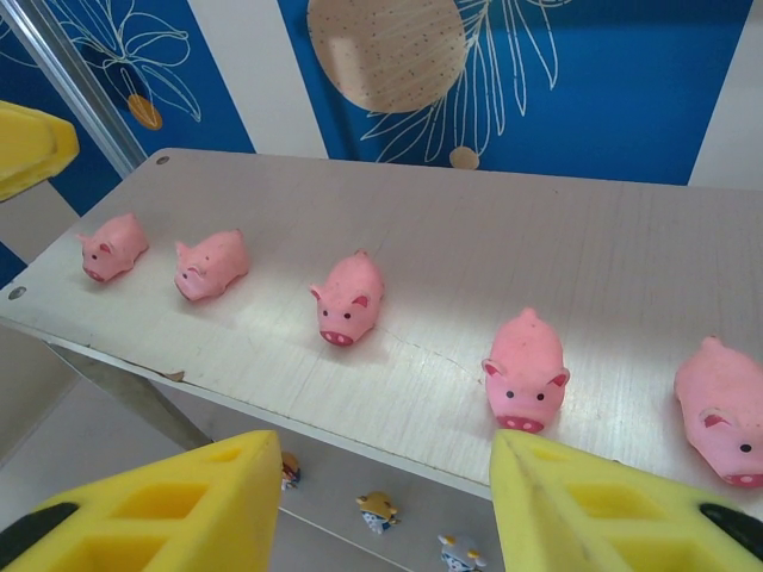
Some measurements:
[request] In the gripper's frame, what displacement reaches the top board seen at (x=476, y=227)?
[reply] The gripper should go 2.1 in right, 0.8 in down and 7.7 in forward.
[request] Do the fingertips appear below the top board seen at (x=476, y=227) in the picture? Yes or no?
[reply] Yes.
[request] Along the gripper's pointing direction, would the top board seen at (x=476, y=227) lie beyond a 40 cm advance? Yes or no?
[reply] no
